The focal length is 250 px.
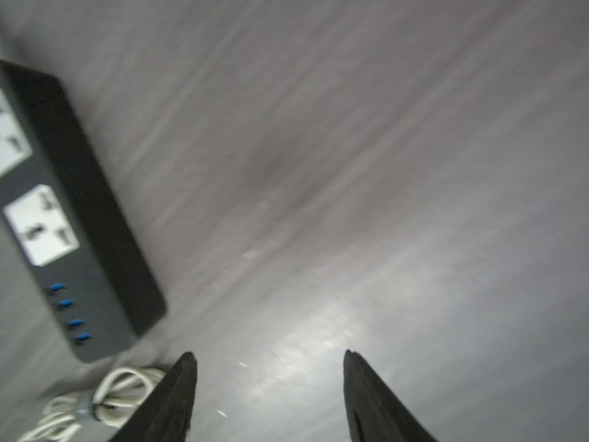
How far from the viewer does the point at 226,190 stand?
140 mm

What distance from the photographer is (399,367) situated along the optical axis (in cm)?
14.7

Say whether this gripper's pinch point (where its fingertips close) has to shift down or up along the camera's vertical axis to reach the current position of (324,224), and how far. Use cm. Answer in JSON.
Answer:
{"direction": "up", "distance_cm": 5.0}

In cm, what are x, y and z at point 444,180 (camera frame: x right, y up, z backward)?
(7.2, 1.8, -12.6)

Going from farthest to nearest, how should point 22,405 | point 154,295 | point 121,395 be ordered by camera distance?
1. point 22,405
2. point 121,395
3. point 154,295

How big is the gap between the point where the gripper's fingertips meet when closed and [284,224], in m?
0.067

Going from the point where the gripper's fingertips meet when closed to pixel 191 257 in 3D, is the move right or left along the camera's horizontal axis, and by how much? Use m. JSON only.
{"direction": "left", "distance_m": 0.058}

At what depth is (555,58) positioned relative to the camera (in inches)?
4.45

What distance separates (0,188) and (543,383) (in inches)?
12.04

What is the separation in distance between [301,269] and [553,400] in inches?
5.65

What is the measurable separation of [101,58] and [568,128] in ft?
0.767

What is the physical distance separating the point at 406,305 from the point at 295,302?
0.061 metres

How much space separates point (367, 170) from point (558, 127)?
79 mm

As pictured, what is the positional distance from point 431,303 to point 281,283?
8.1 centimetres

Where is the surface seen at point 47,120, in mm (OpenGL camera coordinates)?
(-136, 52, -125)

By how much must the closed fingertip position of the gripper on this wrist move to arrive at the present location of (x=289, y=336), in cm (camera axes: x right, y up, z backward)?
(0.4, -1.5, -5.8)

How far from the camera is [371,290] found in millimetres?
141

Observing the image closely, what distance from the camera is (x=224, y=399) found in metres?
0.169

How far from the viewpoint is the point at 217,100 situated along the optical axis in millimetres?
132

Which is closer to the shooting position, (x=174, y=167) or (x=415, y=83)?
(x=415, y=83)

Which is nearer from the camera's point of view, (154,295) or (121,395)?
(154,295)

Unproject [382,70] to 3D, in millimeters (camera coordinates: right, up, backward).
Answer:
(41, 66, -121)

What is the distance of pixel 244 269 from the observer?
148 mm

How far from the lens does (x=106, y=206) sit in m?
0.140

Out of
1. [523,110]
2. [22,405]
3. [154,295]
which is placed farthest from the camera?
[22,405]

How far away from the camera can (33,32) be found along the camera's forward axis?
0.136 metres

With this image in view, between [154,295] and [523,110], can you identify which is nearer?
[523,110]
